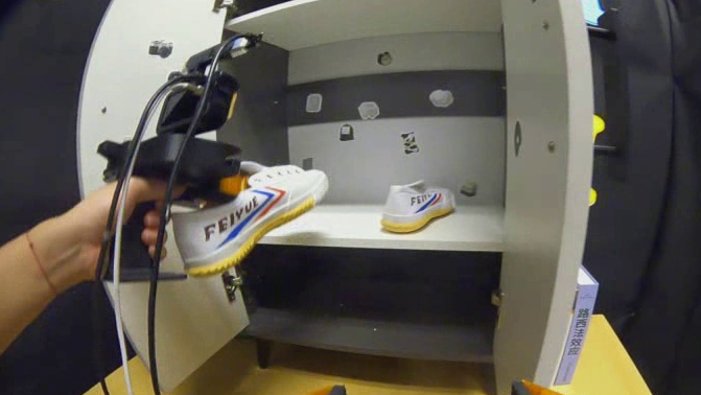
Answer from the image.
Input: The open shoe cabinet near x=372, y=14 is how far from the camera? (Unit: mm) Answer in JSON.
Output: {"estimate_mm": 534}
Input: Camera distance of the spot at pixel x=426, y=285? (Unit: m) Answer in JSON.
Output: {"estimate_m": 0.687}
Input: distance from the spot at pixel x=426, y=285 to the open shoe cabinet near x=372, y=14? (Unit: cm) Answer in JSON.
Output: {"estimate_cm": 64.0}
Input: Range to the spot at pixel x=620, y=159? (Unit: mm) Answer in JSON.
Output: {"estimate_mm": 711}
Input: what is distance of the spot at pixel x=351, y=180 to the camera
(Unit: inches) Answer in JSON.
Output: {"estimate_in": 30.5}
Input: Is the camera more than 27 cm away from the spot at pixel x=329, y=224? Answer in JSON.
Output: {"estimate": true}
